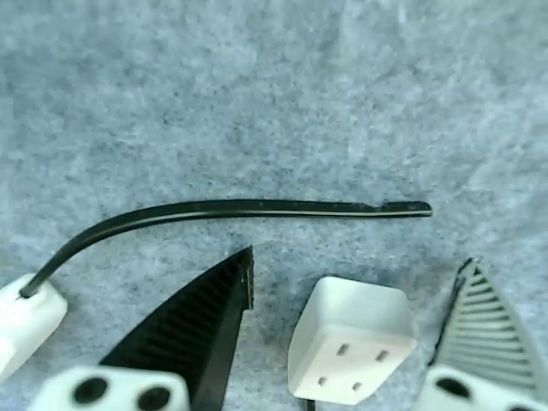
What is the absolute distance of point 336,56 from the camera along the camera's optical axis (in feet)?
0.30

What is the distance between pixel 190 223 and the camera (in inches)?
4.65

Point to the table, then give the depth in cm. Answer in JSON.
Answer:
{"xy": [258, 86], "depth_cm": 9.5}

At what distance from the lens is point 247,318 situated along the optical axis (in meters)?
0.14

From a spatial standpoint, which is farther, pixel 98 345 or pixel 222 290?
pixel 98 345

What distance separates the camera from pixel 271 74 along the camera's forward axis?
9.3 cm

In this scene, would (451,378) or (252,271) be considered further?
(252,271)

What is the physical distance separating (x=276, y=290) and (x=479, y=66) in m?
0.09

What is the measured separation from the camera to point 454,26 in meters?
0.09

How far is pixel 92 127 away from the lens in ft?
0.34

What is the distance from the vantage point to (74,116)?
0.10m

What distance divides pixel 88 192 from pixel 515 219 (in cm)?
12.4

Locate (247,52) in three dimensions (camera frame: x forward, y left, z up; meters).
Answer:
(0.091, 0.006, 0.036)

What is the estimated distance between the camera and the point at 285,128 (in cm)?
10.0

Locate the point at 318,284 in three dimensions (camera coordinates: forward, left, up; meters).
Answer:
(0.122, -0.014, -0.025)

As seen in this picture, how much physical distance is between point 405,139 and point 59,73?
88mm

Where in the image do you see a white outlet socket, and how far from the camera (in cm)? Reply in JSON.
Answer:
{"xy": [351, 351], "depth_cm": 11.4}

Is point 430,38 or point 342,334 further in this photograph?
point 342,334

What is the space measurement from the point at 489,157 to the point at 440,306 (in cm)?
5.7
